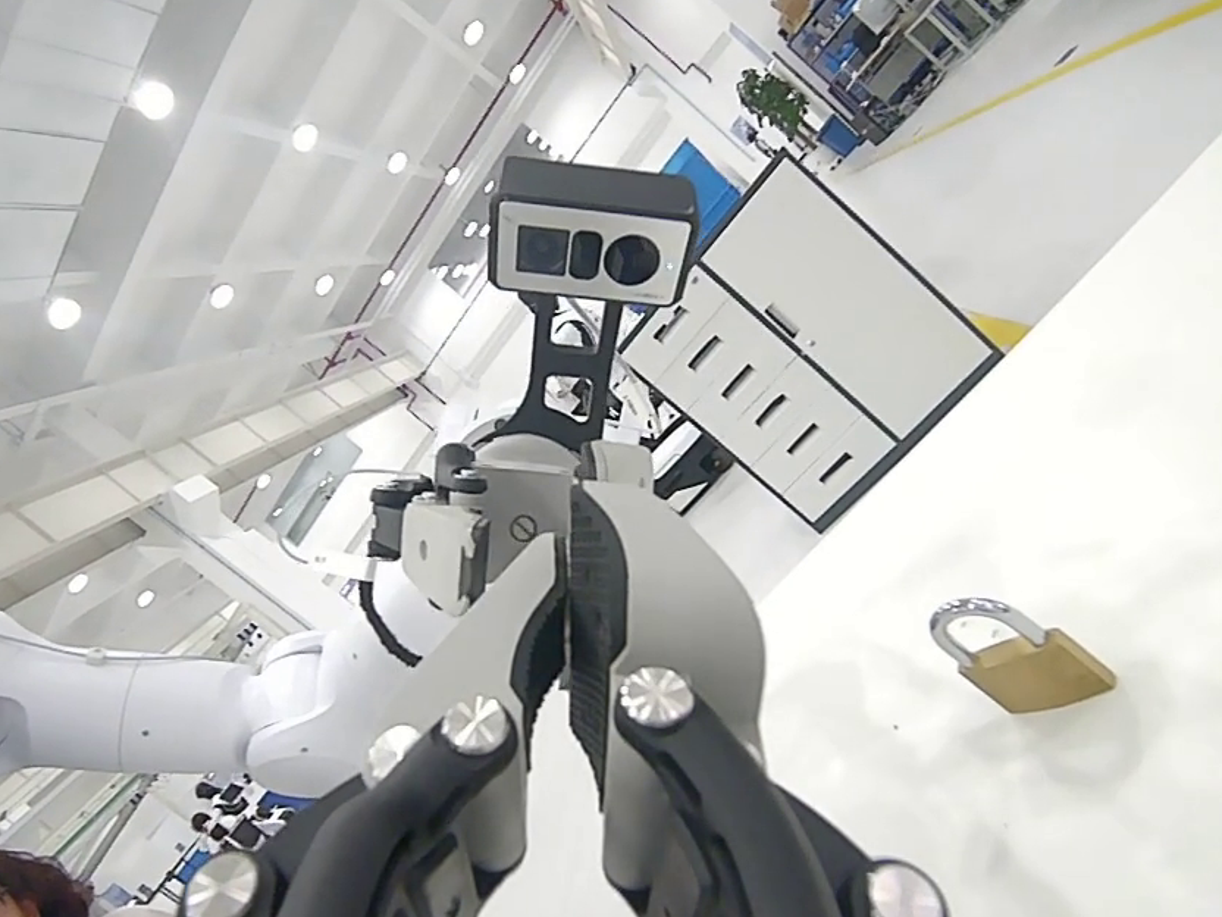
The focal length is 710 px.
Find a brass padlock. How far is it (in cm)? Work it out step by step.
Position in the image: (1031, 672)
Opposite edges: (949, 603), (1075, 703)
Apparent size = √((1075 - 949)² + (703 - 603)²) = 161 px
True size ≈ 6.2 cm
Distance = focal length × true size / apparent size = 710 × 6.2 / 161 = 27.3 cm
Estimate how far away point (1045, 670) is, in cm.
26.4
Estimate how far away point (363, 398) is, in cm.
626.1
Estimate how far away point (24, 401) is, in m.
4.23
